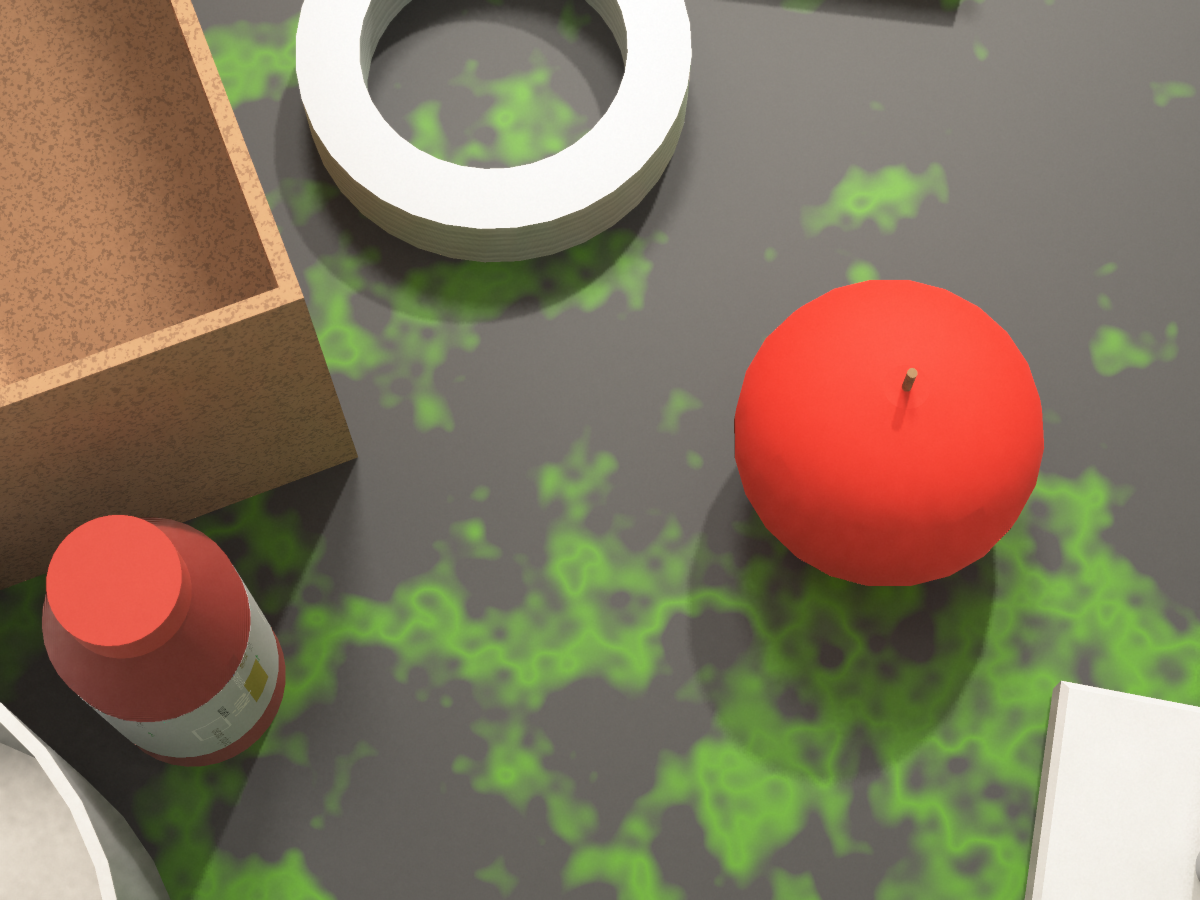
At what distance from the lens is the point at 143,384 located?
50.6 cm

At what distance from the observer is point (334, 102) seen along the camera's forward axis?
0.62 meters

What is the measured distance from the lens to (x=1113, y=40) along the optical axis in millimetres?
650

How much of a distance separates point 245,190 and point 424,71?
154 mm

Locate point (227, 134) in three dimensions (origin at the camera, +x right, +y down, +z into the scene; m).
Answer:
(-0.086, -0.073, 0.508)

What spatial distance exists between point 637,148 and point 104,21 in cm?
16.6

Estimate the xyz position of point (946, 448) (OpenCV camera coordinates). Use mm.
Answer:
(84, 0, 537)

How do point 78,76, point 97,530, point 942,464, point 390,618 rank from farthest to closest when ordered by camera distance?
point 78,76
point 390,618
point 942,464
point 97,530

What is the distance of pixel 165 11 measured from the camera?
0.65 metres

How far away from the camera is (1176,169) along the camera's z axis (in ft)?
2.09

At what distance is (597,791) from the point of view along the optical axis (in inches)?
22.92

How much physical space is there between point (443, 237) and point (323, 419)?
7.3cm

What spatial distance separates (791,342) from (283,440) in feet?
0.44

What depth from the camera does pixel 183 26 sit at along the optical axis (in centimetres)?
51.6

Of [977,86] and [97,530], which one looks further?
[977,86]

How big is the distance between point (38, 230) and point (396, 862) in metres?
0.21

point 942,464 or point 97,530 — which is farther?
point 942,464

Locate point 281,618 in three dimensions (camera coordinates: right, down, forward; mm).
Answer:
(-86, 46, 596)

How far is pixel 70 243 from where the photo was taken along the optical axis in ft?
2.05

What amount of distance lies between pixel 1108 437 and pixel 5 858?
318 mm

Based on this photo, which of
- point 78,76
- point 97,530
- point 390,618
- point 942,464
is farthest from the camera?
point 78,76

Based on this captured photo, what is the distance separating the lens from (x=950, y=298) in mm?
559

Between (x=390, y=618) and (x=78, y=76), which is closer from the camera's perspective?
(x=390, y=618)
